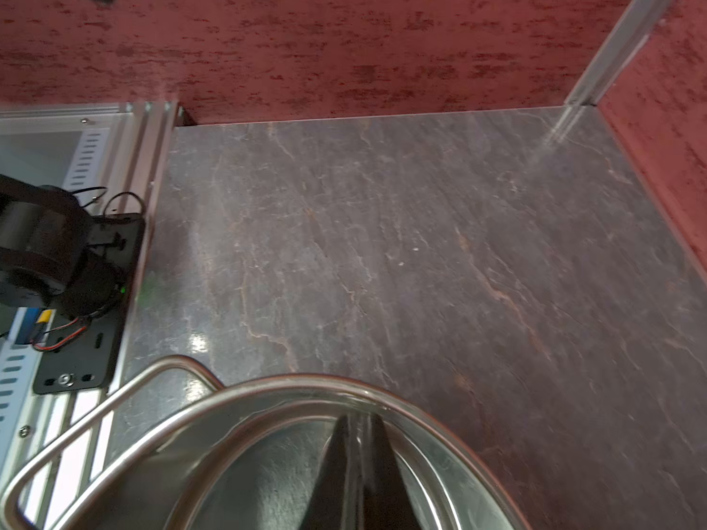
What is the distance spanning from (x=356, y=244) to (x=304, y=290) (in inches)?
3.49

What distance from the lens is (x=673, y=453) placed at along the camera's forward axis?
12.90 inches

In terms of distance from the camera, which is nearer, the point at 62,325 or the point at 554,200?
the point at 62,325

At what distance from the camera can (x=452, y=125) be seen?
513 mm

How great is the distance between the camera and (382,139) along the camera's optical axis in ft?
1.62

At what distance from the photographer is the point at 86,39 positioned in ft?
1.39

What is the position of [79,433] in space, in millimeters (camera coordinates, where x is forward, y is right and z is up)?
(162, -136, -78)

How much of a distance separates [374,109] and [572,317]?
1.422 feet

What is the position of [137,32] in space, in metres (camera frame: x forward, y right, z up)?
(0.423, -0.293, 0.294)

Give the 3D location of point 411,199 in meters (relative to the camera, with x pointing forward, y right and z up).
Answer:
(0.448, 0.082, 0.086)

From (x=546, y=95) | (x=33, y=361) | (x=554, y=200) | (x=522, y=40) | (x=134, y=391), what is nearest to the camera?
(x=134, y=391)

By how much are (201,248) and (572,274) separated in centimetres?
47.2

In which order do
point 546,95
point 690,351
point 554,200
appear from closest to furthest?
point 690,351 < point 554,200 < point 546,95

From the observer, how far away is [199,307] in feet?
1.22

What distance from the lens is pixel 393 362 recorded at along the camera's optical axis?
1.162 feet

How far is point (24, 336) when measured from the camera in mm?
349

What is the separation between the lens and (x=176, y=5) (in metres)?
0.40

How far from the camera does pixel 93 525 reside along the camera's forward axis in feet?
0.56

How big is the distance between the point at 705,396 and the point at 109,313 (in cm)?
65.7

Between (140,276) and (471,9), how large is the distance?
557 millimetres

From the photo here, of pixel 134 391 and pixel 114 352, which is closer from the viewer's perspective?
pixel 134 391

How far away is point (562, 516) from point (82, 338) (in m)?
0.50

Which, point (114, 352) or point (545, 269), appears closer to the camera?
point (114, 352)
